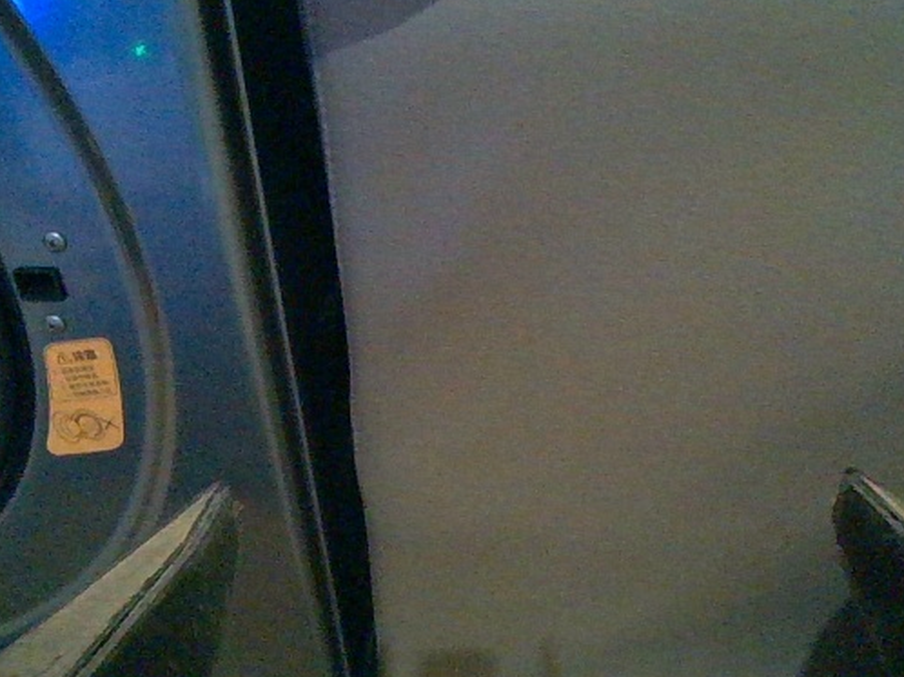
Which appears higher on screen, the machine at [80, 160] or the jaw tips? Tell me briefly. In the image, the machine at [80, 160] appears higher than the jaw tips.
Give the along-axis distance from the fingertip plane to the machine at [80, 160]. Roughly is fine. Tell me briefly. 7 inches or so.
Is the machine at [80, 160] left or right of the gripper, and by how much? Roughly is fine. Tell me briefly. Roughly 6 inches to the left.
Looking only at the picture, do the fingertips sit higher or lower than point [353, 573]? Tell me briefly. In the picture, the fingertips appear higher than point [353, 573].
